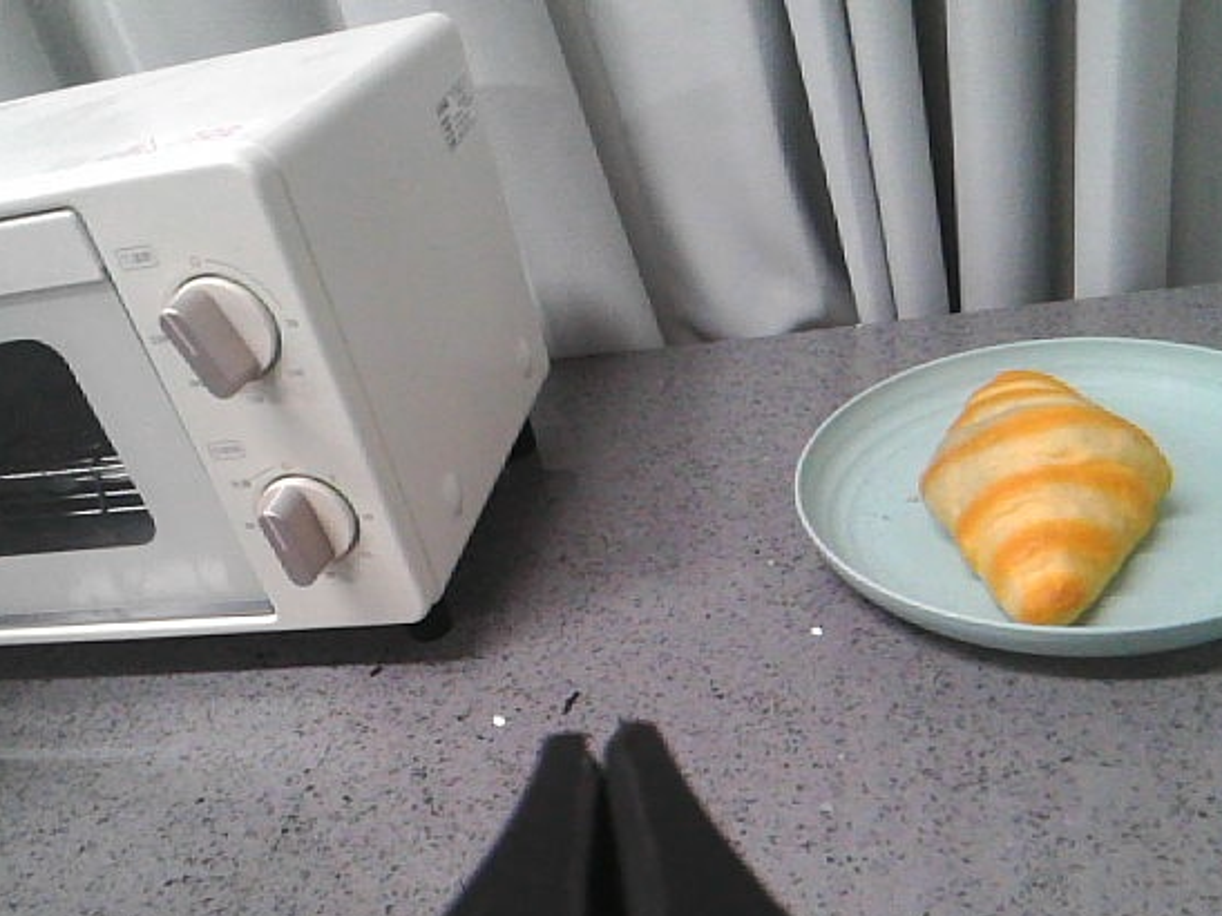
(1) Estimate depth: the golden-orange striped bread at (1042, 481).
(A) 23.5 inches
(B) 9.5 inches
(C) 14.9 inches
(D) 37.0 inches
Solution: C
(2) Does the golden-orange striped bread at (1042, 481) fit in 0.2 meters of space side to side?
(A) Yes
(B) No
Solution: A
